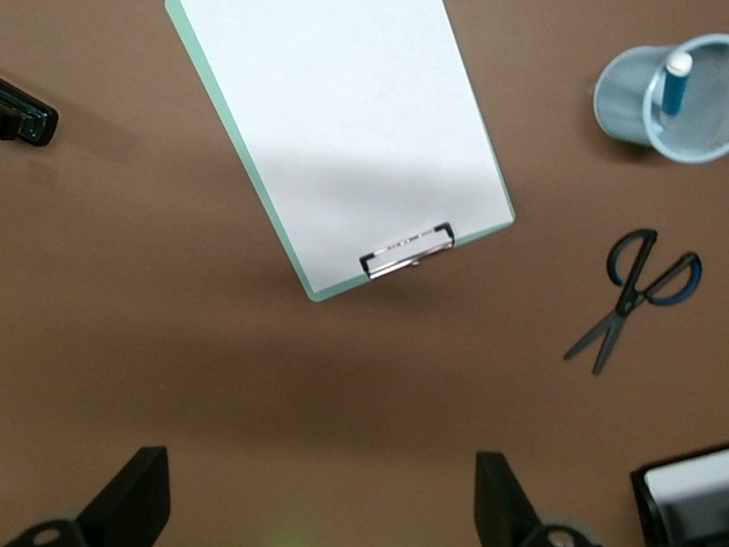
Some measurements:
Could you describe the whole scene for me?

A brown surface holds a green-edged clipboard with white paper, an open pair of dark scissors, and a light blue cup with a blue, white-ended item inside. A black object pokes in at the left edge, and a black item with a white area sits in the bottom right corner. Two dark gripper fingers reach in from the bottom.

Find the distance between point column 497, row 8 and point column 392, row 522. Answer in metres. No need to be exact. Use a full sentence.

The direct distance between point column 497, row 8 and point column 392, row 522 works out to 0.57 m.

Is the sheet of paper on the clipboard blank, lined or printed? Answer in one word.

Blank

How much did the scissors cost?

I can't tell the price of the scissors from this photo.

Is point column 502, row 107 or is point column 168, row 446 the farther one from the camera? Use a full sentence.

Between point column 168, row 446 and point column 502, row 107, the one that lies farther from the camera is point column 168, row 446.

